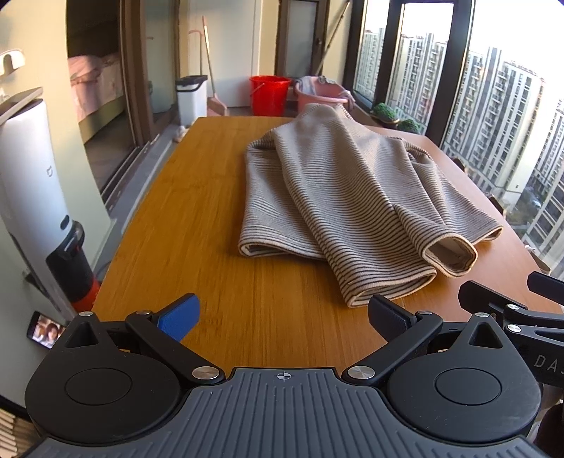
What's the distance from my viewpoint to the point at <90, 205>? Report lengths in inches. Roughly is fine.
about 28 inches
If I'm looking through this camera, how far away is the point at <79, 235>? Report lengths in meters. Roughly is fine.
about 0.36 meters
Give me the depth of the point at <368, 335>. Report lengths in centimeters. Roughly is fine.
about 18 centimeters
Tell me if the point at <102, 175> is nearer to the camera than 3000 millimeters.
yes
